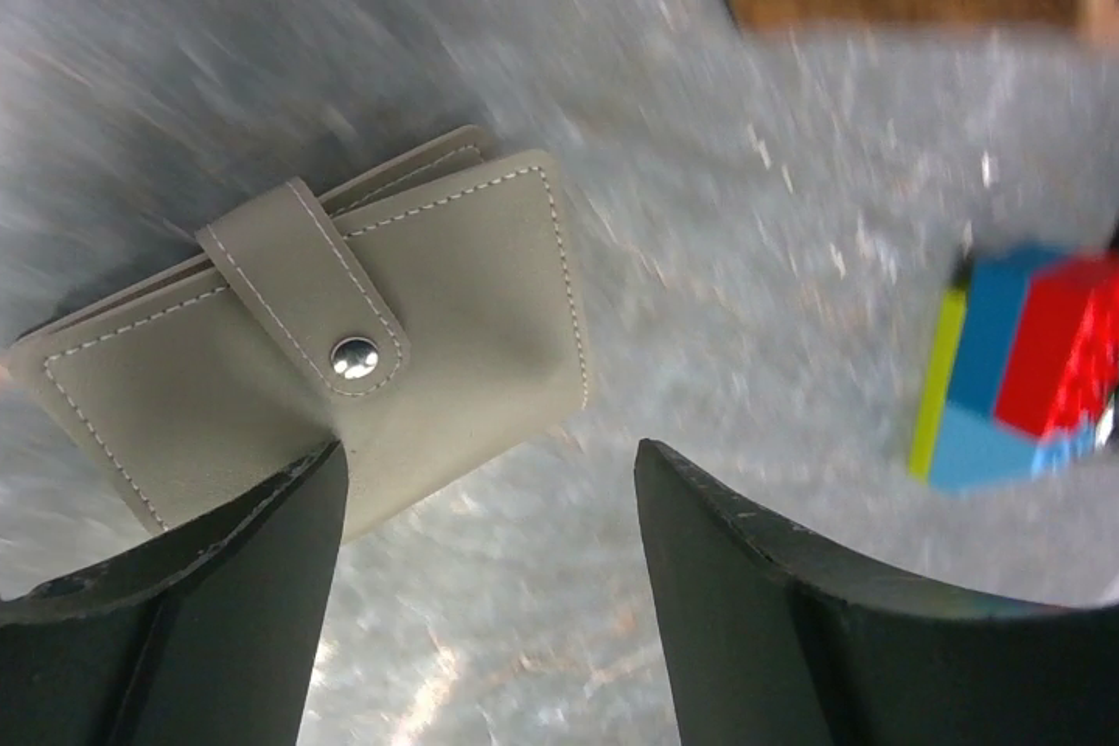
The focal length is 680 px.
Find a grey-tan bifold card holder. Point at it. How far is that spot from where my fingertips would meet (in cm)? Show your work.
Where the fingertips would meet: at (488, 459), depth ≈ 14.9 cm
Grey-tan bifold card holder: at (364, 322), depth ≈ 12.8 cm
Forward = object depth - fingertip depth = 12.8 - 14.9 = -2.1 cm
Right of the fingertips ≈ -2.3 cm
Down from the fingertips ≈ -2.8 cm
Straight-line distance = sqrt(forward^2 + right^2 + down^2) = sqrt((-2.1)^2 + (-2.3)^2 + (-2.8)^2) = 4.2 cm
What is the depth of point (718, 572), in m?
0.097
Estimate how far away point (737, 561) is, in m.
0.089
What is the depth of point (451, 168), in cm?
14.0
